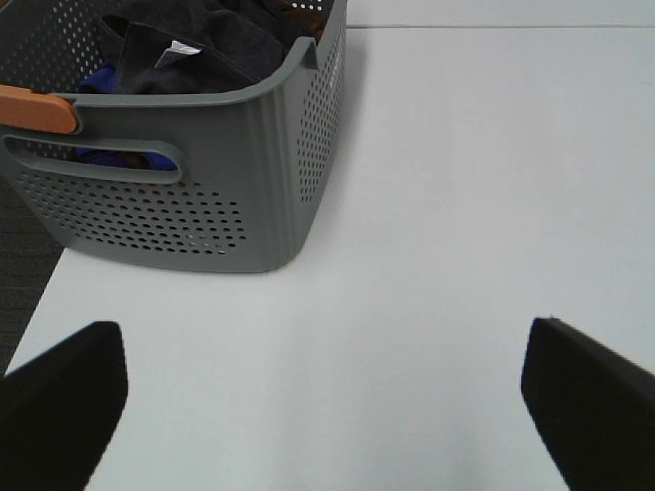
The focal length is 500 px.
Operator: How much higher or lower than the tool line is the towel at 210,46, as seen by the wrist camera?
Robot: Go 58 millimeters up.
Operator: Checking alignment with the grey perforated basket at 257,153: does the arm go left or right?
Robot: Left!
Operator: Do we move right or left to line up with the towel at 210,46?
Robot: I'd say left.
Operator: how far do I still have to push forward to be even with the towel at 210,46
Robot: 409 millimeters more.
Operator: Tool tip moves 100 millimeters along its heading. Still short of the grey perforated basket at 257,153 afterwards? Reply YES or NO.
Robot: YES.
